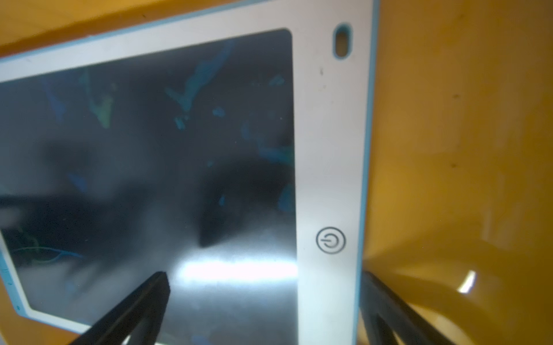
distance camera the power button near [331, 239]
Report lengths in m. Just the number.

0.086

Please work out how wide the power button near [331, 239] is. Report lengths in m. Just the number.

0.012

